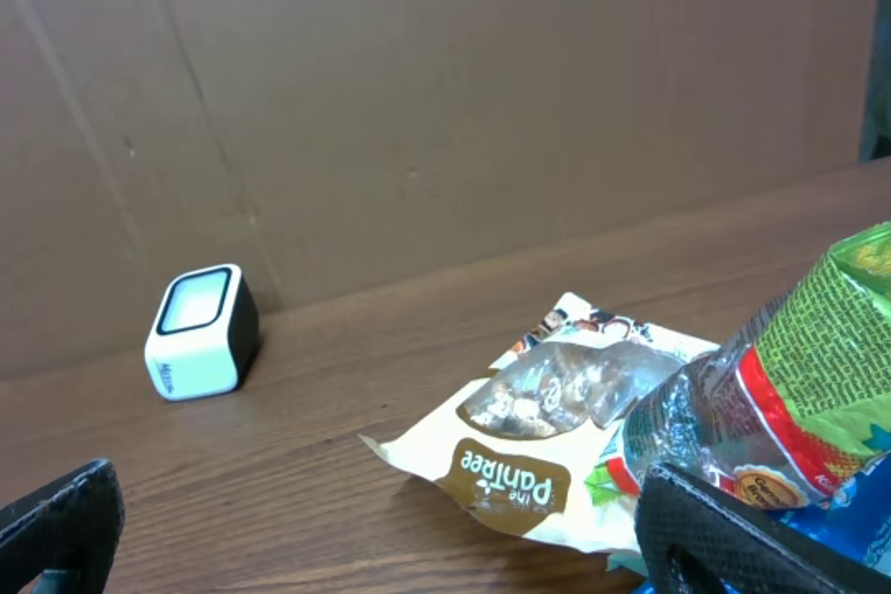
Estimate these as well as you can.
Relative to the gripper, the packet at (507, 446) is on the right.
Along where the gripper points, the separation between its tips and the packet at (507, 446) is 17.0 cm.
